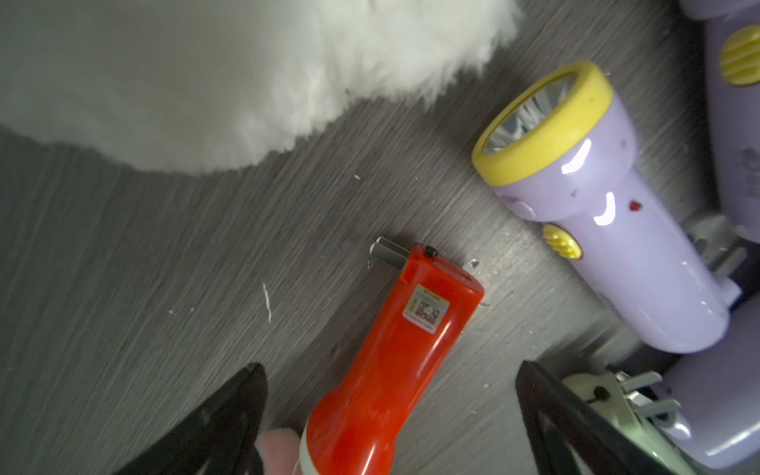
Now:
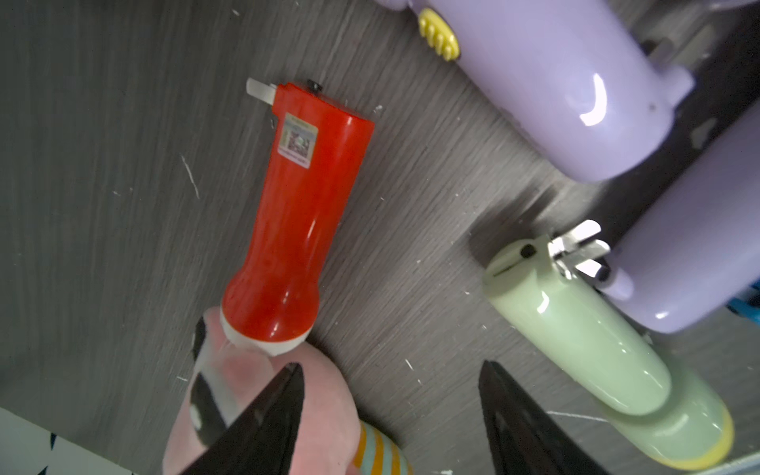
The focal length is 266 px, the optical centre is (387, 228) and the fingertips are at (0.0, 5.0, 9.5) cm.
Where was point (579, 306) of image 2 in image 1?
[653, 451]
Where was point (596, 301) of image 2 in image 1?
[662, 442]
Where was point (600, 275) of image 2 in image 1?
[660, 415]
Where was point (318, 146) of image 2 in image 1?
[446, 316]
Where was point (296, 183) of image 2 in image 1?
[416, 345]
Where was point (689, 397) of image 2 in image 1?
out of view
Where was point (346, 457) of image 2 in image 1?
out of view
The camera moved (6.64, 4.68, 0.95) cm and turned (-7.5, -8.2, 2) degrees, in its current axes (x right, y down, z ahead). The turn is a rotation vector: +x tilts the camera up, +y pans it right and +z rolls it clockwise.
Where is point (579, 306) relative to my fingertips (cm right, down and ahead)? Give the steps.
Same point in image 1: (653, 451)
Lens distortion: small
Corrected for the turn = (653, 451) rotated by (7.5, 8.2, -2) degrees = (716, 418)
Shift in x = 716 - 579 = 137 px
Pixels from centre = 716 - 387 = 329 px
Depth = (focal length × move right - pixels from centre × move ahead) / shift = (266 × 6.64 - 329 × 0.95) / 137 = (1766.24 - 312.55) / 137 = 1453.69 / 137 = 10.6 cm
Right of the camera = (x - centre x) × depth / focal length = (579 - 387) × 10.6 / 266 = 7.7 cm
Down from the camera = (y - centre y) × depth / focal length = (306 - 228) × 10.6 / 266 = 3.1 cm
From the fingertips = (right, down, depth) - fingertips = (7.7, 3.1, 10.6) - (0.0, 5.0, 9.5) = (7.7, -1.9, 1.1) cm
Would closing now pinch that exact spot? no
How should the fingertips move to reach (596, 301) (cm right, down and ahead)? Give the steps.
Same point in image 1: (662, 442)
Lens distortion: small
Corrected for the turn = (662, 442) rotated by (7.5, 8.2, -2) degrees = (728, 410)
Shift in x = 728 - 596 = 132 px
Pixels from centre = 728 - 387 = 341 px
Depth = (focal length × move right - pixels from centre × move ahead) / shift = (266 × 6.64 - 341 × 0.95) / 132 = (1766.24 - 323.95) / 132 = 1442.29 / 132 = 10.9 cm
Right of the camera = (x - centre x) × depth / focal length = (596 - 387) × 10.9 / 266 = 8.6 cm
Down from the camera = (y - centre y) × depth / focal length = (301 - 228) × 10.9 / 266 = 3.0 cm
From the fingertips = (right, down, depth) - fingertips = (8.6, 3.0, 10.9) - (0.0, 5.0, 9.5) = (8.6, -2.0, 1.4) cm
Would closing now pinch that exact spot? no
